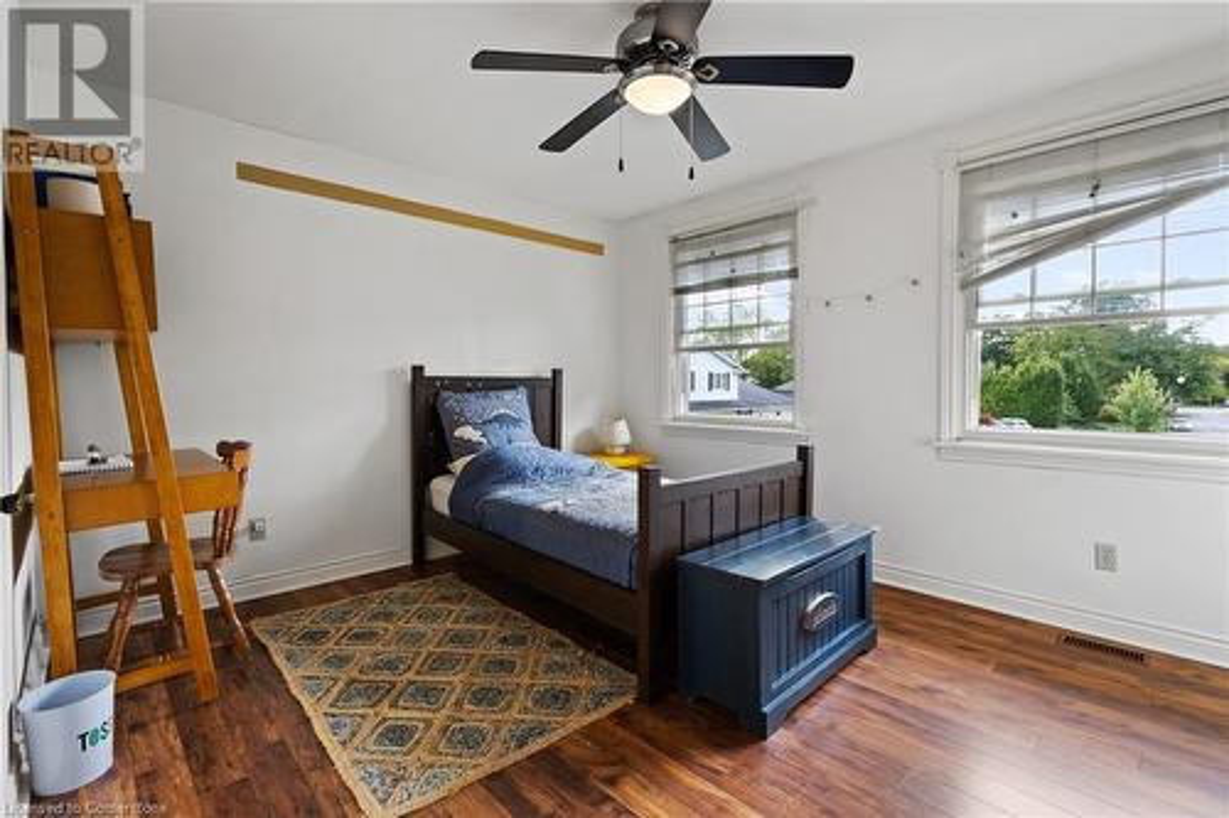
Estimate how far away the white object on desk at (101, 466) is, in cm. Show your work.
Edge pixels: (59, 467), (132, 462)
Physical span ≈ 28.2 cm
Span in the image = √((132 - 59)² + (467 - 462)²) = 73 px
Focal length ≈ 570 px
Depth = focal length · physical span / span in the image = 570 · 28.2 / 73 = 220.2 cm
